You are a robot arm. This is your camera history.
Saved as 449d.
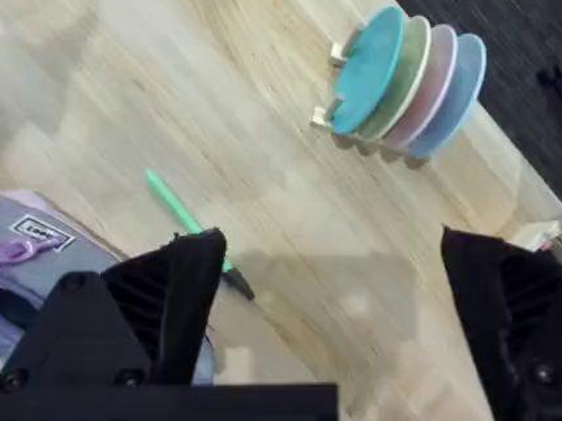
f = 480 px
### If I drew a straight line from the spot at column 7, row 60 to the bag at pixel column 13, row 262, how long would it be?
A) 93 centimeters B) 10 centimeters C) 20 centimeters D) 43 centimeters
C)

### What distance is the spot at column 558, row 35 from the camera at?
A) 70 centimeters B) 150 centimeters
B)

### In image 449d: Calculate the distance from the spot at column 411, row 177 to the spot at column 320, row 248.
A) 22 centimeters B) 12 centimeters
B)

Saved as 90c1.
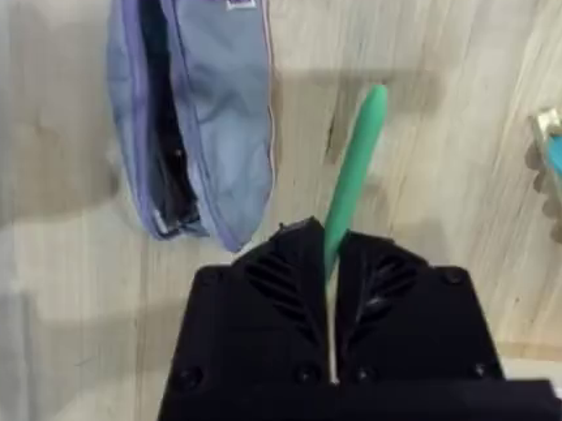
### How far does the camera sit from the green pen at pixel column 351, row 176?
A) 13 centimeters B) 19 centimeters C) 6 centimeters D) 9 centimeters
B)

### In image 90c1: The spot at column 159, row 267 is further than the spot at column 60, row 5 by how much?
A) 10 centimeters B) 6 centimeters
B)

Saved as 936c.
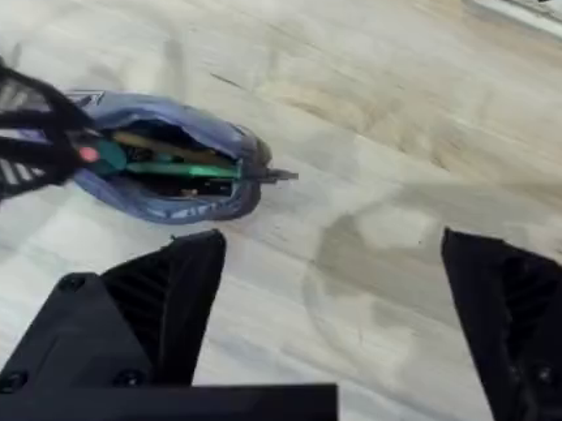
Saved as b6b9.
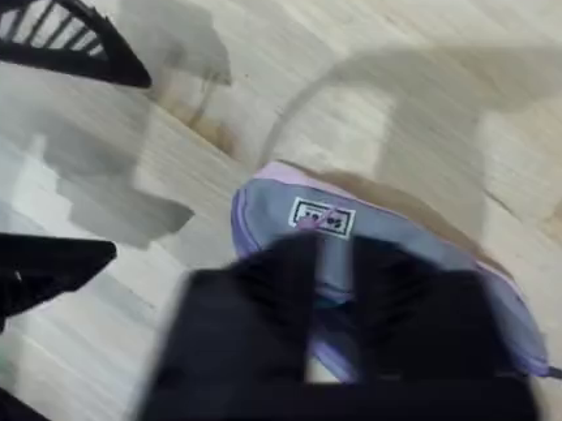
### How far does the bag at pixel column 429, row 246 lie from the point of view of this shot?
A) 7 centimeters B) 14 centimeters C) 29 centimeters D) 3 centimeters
C)

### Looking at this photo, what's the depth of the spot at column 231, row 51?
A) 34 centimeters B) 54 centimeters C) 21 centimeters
A)

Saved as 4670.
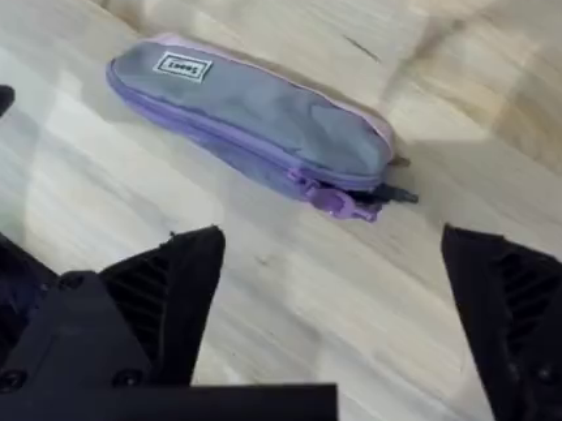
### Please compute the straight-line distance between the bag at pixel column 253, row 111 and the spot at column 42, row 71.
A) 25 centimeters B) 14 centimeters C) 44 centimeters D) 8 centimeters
A)

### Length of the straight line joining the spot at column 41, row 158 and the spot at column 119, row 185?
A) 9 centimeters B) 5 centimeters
A)

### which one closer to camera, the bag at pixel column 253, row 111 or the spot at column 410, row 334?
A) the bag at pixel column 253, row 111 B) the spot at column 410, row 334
A)

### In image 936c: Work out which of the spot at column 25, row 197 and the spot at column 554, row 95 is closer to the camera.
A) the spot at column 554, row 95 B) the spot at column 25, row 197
A)

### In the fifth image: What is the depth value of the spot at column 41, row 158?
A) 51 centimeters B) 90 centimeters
A)

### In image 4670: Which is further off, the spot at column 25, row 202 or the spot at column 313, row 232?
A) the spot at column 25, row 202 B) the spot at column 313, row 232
A)

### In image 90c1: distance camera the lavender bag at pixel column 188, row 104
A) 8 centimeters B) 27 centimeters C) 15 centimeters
B)

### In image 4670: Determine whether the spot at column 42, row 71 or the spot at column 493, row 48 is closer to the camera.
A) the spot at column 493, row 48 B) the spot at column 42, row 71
A)

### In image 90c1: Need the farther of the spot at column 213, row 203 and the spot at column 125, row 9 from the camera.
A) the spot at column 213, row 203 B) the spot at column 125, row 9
A)

